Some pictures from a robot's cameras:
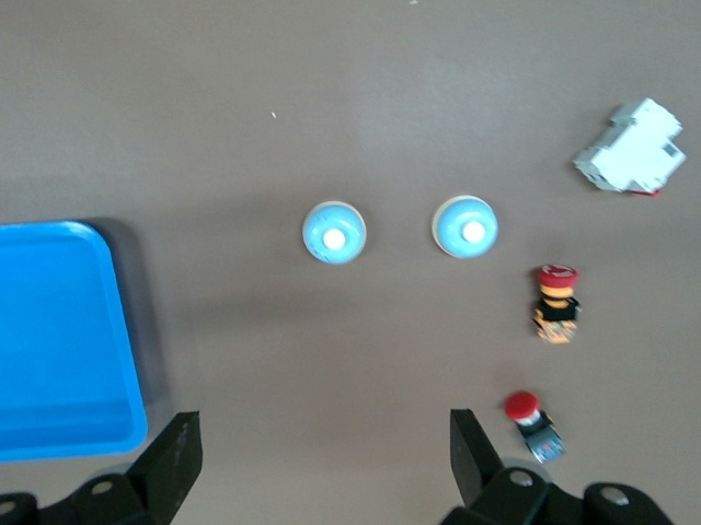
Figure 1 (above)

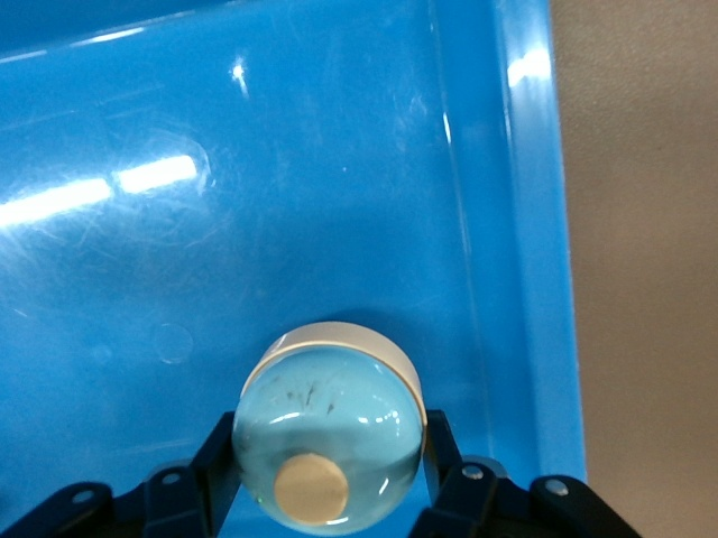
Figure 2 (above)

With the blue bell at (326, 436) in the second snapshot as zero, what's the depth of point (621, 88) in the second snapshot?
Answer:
About 25 mm.
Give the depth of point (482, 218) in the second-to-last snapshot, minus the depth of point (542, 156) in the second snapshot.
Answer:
286 mm.
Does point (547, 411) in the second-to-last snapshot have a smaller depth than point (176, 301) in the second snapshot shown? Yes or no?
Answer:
No.
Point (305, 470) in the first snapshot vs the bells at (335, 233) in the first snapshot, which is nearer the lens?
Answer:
The bells at (335, 233) in the first snapshot.
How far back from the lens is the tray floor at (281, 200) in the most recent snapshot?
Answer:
About 150 mm.
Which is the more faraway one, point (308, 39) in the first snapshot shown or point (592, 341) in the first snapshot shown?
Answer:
Point (592, 341) in the first snapshot shown.
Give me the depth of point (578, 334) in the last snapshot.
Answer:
About 160 mm.
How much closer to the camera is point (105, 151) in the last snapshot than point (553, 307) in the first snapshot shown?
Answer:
289 mm.
